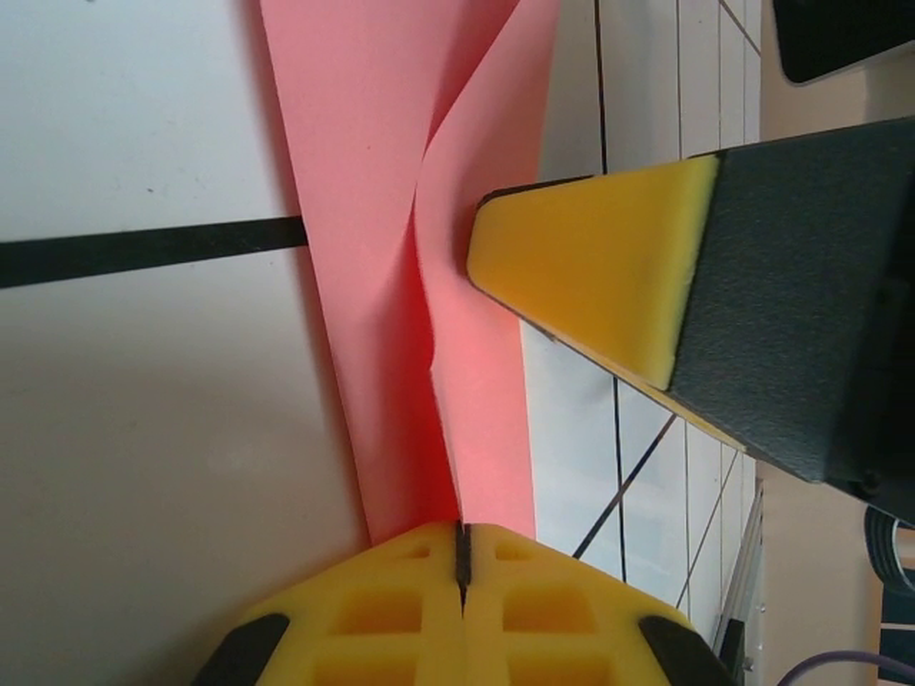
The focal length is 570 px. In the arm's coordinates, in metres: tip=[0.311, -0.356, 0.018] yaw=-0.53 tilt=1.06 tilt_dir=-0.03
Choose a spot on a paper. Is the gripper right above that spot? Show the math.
Paper: pixel (415, 99)
Spot straight below the gripper: (415, 540)
Gap right in the image ≈ -0.004 m
Gap up in the image ≈ 0.074 m
Image right, in the arm's axes = (cos(yaw), sin(yaw)) = (cos(-0.53), sin(-0.53)) = (0.863, -0.506)
Image up, in the arm's axes = (-sin(yaw), cos(yaw)) = (0.506, 0.863)
Move = gap right · image right + gap up · image up = -0.004 · (0.863, -0.506) + 0.074 · (0.506, 0.863) = (0.034, 0.066) m
Target = tip + move = (0.311, -0.356) + (0.034, 0.066) = (0.345, -0.290) m
Distance to move = √(0.034² + 0.066²) = 0.074 m
Lined up (within 0.02 m)? 0.074 ≥ 0.02, so no
